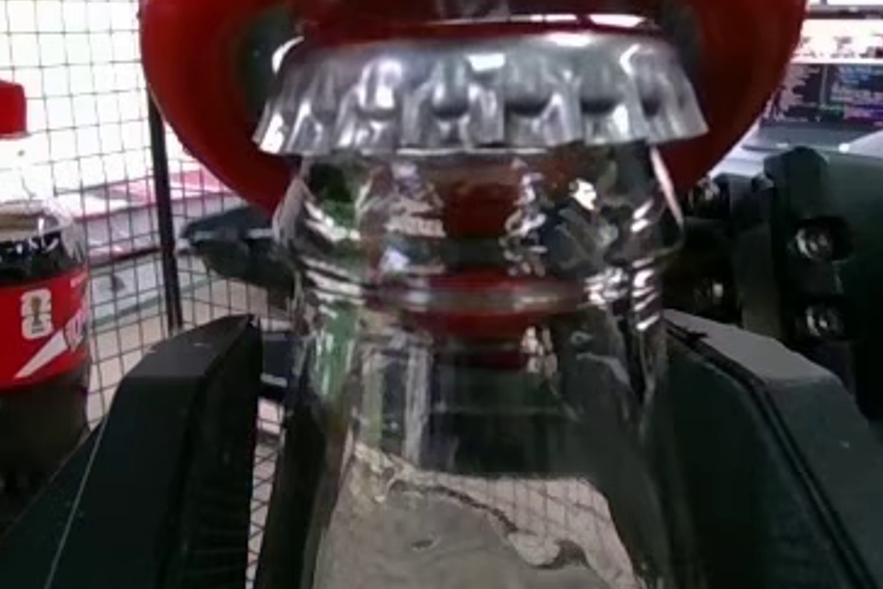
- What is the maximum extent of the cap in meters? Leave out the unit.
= 0.031
